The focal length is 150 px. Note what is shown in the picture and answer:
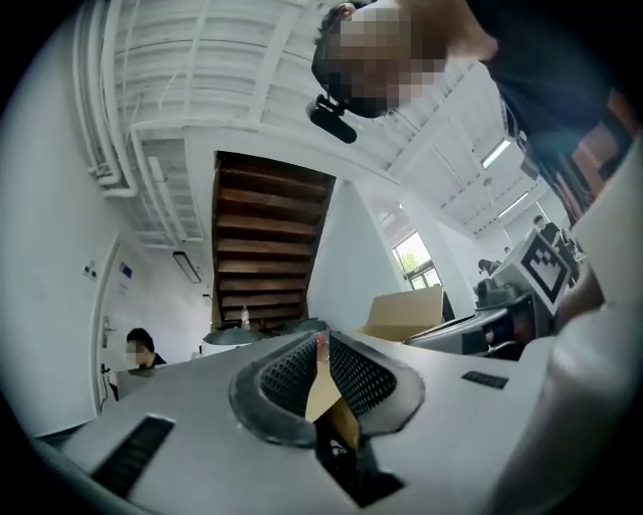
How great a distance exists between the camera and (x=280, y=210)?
1.592m

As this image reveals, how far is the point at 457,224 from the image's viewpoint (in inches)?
118.31

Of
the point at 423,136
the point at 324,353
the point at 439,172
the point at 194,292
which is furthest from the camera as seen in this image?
the point at 194,292

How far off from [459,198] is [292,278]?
3.586 m

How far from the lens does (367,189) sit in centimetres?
169.0

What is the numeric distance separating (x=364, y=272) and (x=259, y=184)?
4.416 feet

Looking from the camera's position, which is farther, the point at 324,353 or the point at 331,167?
the point at 331,167

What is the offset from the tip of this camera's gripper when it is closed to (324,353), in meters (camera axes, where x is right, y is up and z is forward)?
(-0.001, -0.465, 0.632)

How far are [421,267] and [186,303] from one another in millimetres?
7912

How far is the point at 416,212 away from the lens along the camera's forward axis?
66.92 inches

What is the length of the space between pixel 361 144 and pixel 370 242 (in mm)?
1095

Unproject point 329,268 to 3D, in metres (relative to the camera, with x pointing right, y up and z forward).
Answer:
(0.078, -0.128, 1.890)

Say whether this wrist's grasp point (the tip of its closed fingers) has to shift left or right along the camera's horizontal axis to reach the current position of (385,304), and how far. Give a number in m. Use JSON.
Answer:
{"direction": "right", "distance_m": 0.462}

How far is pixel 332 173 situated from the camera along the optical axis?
142.7 centimetres

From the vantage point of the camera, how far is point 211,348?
879 millimetres

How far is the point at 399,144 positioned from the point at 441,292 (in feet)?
5.563

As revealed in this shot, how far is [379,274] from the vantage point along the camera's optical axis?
1.211m

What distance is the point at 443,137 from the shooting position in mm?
1314

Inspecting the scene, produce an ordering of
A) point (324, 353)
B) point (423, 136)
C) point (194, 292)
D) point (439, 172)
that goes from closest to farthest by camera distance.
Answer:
1. point (324, 353)
2. point (423, 136)
3. point (439, 172)
4. point (194, 292)

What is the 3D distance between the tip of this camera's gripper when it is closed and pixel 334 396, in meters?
0.429

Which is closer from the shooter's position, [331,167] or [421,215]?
[331,167]

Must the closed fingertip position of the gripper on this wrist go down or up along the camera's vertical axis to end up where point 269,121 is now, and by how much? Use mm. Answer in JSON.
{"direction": "up", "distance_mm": 1262}

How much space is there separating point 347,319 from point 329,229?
109.6 cm

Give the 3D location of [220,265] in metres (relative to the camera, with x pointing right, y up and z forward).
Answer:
(-1.204, -0.085, 1.592)

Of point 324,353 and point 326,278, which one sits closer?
point 324,353

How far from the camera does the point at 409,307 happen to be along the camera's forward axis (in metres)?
0.865

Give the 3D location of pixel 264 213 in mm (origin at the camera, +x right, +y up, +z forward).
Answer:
(-638, 486, 1574)
